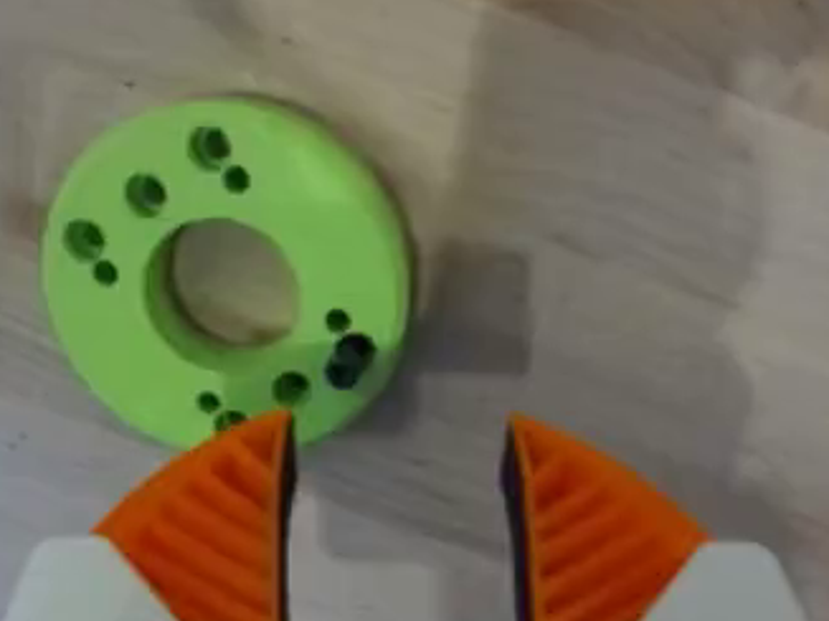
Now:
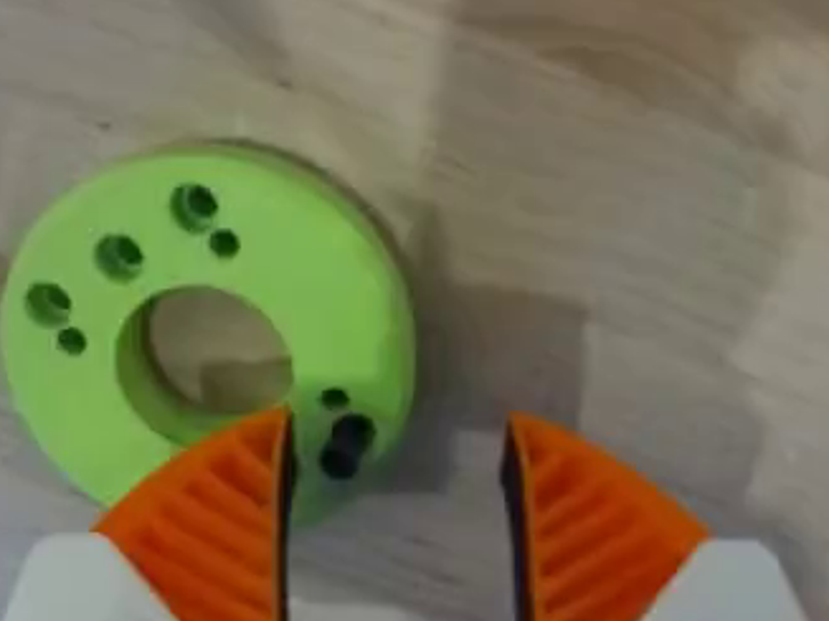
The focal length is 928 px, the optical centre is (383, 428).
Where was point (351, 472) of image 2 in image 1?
[352, 384]
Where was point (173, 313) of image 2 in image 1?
[194, 243]
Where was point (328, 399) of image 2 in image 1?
[331, 320]
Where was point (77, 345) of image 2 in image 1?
[109, 277]
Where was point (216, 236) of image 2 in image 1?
[229, 173]
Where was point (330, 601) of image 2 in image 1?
[336, 521]
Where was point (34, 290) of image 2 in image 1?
[71, 227]
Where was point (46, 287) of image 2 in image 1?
[82, 224]
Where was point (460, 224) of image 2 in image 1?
[445, 163]
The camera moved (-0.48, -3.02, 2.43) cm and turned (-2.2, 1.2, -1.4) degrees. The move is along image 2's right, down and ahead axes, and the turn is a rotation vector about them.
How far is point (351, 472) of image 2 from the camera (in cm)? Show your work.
Same point in image 1: (352, 384)
Lens distortion: small
With the camera's turn undone = (352, 384) rotated by (2.2, -1.2, 1.4) degrees = (334, 347)
Disparity in y = 347 - 472 = -125 px
Pixels from centre = 347 - 428 = -81 px
Depth = (focal length × move down - pixels from centre × move ahead) / disparity = (928 × (-3.02) - (-81) × 2.43) / (-125) = (-2802.56 - (-196.83)) / (-125) = -2605.73 / (-125) = 20.8 cm
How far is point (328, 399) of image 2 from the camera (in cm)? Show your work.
Same point in image 1: (331, 320)
Lens distortion: small
With the camera's turn undone = (331, 320) rotated by (2.2, -1.2, 1.4) degrees = (314, 282)
Disparity in y = 282 - 399 = -117 px
Pixels from centre = 282 - 428 = -146 px
Depth = (focal length × move down - pixels from centre × move ahead) / disparity = (928 × (-3.02) - (-146) × 2.43) / (-117) = (-2802.56 - (-354.78)) / (-117) = -2447.78 / (-117) = 20.9 cm
